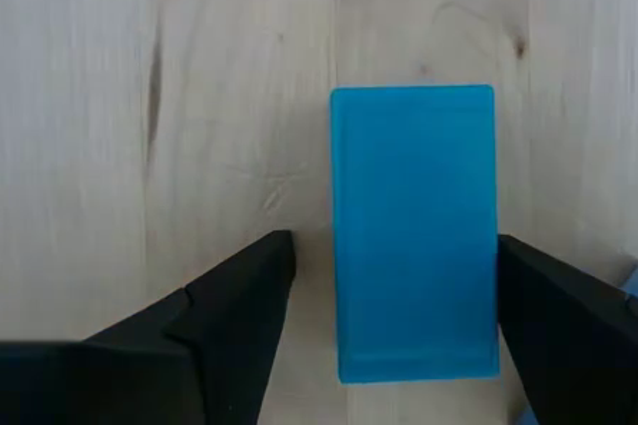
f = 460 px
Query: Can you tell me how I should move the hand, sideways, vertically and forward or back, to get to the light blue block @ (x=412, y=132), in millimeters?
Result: Right by 3 mm, then up by 32 mm, then back by 10 mm.
